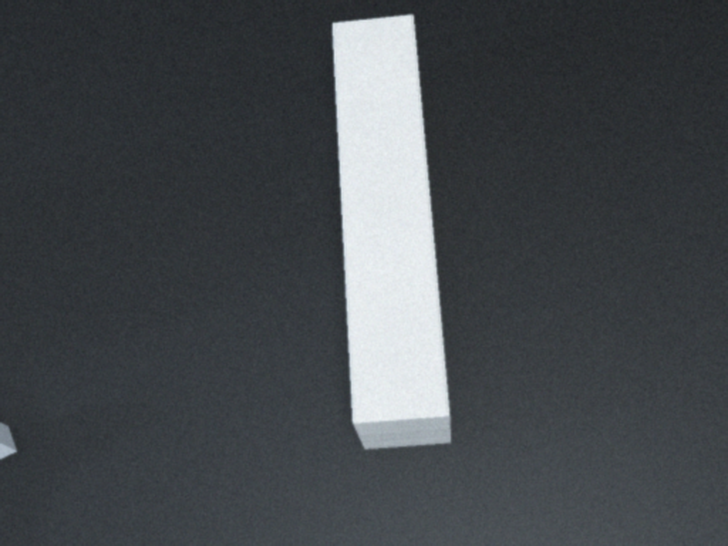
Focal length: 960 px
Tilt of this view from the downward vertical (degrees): 23°
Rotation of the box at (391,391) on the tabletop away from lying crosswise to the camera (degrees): 87°
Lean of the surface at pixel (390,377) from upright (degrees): 90°
